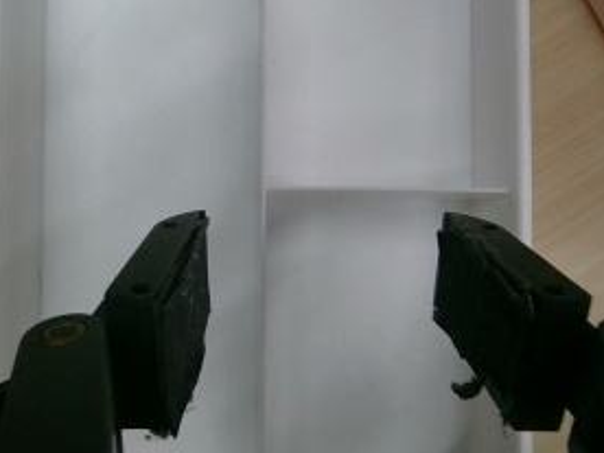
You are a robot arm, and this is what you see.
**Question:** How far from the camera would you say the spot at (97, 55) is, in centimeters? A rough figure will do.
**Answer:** Around 16 centimeters.

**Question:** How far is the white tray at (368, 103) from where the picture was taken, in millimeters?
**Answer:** Around 167 millimeters.

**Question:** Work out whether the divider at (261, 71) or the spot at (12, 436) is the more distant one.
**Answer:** The divider at (261, 71).

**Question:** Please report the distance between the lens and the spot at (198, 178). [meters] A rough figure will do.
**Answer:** Around 0.16 meters.

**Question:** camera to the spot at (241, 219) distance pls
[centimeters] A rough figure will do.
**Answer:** Around 16 centimeters.

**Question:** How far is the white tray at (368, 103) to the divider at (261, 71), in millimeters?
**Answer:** Around 39 millimeters.

